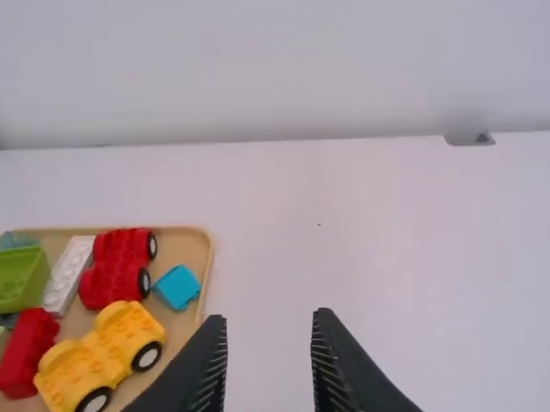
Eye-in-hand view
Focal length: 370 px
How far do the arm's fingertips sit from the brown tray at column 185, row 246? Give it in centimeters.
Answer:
Looks like 32.9 cm.
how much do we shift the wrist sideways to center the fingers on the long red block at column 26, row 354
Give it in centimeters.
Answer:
19.5 cm to the left or so.
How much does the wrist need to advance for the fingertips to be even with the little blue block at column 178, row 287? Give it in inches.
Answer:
7.9 in or so.
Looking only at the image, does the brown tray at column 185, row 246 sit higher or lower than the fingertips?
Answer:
The brown tray at column 185, row 246 is higher in the image.
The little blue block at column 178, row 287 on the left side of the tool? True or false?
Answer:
true
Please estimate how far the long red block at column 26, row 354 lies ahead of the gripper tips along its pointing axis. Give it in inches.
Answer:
The long red block at column 26, row 354: 5.4 in.
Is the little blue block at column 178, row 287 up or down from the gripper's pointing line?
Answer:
Move down.
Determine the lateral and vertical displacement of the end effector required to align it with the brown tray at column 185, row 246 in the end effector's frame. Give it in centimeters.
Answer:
Move 9.3 cm to the left and 15.7 cm down.
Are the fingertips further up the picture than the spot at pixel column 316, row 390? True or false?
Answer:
True.
